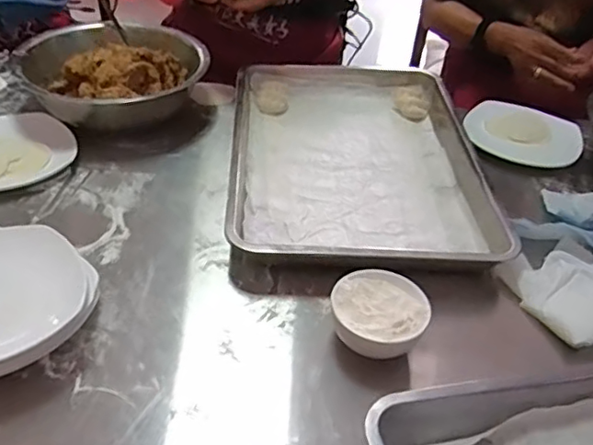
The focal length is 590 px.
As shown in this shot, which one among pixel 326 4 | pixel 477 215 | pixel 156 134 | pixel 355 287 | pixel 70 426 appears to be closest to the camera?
pixel 70 426

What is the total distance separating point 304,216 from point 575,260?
1.057 ft

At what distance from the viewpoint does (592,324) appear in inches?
23.25

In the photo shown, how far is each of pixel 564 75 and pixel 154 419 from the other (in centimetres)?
80.9

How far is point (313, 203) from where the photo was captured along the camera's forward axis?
0.753 metres

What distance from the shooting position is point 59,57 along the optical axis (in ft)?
3.023

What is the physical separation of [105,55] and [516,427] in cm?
74.9

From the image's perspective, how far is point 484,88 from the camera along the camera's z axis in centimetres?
106.5

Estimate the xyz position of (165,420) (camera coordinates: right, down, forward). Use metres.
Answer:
(-0.117, 0.176, 0.518)

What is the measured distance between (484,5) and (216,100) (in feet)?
1.663

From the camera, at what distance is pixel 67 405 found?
0.526 m

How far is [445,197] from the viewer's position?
77.4 centimetres

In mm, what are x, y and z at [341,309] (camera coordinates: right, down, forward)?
(44, 85, 571)

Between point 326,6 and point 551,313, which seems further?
point 326,6

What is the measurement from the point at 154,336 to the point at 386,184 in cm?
37.5

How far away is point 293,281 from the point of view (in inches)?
25.84

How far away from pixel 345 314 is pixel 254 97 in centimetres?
46.0

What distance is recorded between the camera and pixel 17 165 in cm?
76.6

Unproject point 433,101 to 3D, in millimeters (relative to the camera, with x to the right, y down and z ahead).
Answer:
(215, -189, 927)

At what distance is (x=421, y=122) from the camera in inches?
36.22

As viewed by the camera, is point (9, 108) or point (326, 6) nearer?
point (9, 108)

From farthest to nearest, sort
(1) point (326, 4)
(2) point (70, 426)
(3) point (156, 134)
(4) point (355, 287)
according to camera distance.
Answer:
(1) point (326, 4)
(3) point (156, 134)
(4) point (355, 287)
(2) point (70, 426)

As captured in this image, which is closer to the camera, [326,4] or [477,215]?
[477,215]
